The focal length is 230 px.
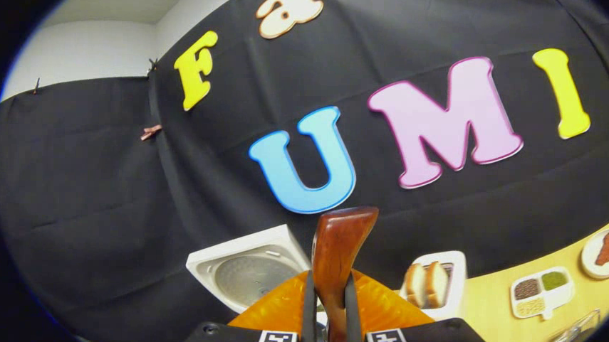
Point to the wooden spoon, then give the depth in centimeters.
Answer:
(337,270), 10.4 centimeters

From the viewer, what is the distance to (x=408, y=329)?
5.8 centimetres

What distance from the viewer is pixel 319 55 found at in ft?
2.030

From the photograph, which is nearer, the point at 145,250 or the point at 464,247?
the point at 464,247

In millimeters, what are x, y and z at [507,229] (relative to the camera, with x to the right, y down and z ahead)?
(574, 197, 439)

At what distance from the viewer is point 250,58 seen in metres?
0.707

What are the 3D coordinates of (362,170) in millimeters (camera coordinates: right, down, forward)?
(164, -2, 630)

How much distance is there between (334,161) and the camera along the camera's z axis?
661 millimetres

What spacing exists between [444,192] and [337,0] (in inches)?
29.65

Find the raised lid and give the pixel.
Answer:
(245, 274)

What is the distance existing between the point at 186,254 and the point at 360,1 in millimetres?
1279

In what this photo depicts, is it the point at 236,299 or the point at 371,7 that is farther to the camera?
the point at 371,7

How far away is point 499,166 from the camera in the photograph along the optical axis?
433mm

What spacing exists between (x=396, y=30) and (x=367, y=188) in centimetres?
53.4

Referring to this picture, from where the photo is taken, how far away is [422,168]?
21.59 inches

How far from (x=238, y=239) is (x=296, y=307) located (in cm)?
33.4

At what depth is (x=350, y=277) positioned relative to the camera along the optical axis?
0.384 feet

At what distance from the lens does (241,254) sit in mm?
379

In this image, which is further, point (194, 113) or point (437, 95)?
point (194, 113)
